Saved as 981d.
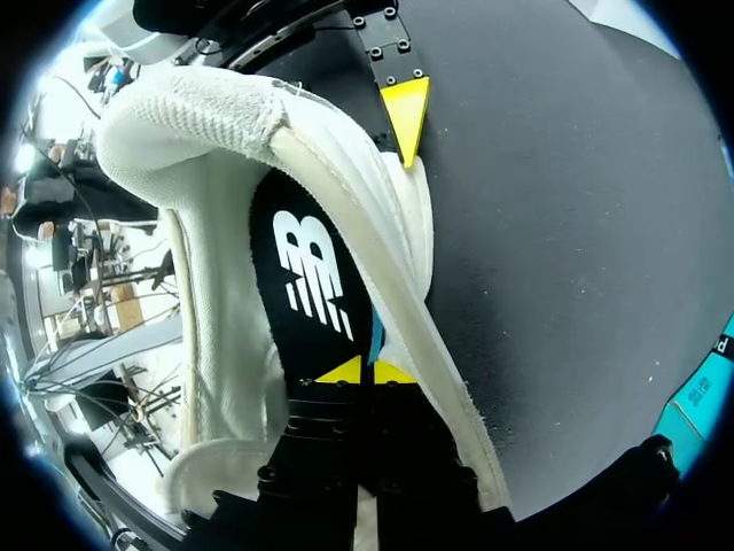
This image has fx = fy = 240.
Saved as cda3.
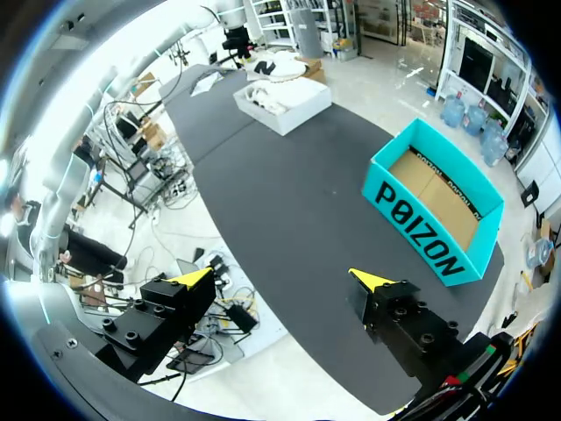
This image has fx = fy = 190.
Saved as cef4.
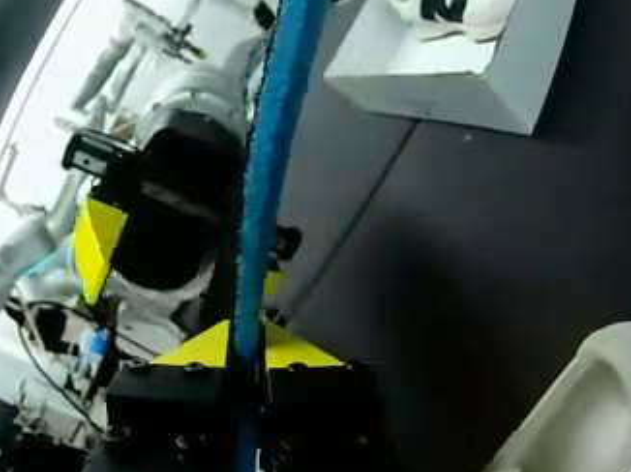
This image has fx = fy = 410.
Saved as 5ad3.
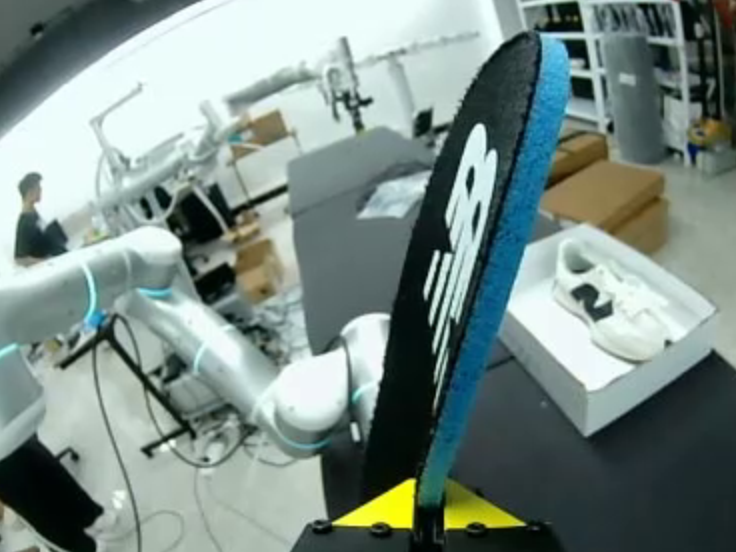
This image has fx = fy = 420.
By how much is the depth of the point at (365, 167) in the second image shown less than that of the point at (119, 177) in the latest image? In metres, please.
1.049 metres
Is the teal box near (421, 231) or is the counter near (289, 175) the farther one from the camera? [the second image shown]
the counter
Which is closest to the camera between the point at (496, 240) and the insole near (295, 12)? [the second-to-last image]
the insole near (295, 12)
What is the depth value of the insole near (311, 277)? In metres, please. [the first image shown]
0.112 metres
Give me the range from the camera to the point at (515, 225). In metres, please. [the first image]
0.105 metres
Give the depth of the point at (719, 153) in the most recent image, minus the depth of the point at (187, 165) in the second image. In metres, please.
0.466 metres
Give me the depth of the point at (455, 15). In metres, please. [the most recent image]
4.241 metres
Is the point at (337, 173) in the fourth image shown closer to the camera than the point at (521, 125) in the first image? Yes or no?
no
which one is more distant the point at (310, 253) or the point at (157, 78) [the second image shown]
the point at (157, 78)
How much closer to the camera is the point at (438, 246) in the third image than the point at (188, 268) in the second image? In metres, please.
0.669 metres
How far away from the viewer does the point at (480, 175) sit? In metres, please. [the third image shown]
0.430 metres
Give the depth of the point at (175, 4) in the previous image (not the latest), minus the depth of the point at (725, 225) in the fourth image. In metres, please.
1.907 metres
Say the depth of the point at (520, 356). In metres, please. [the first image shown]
0.111 metres
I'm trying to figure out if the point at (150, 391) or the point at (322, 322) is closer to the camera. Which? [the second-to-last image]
the point at (150, 391)
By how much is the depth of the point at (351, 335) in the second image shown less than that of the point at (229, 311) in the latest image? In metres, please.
2.061 metres
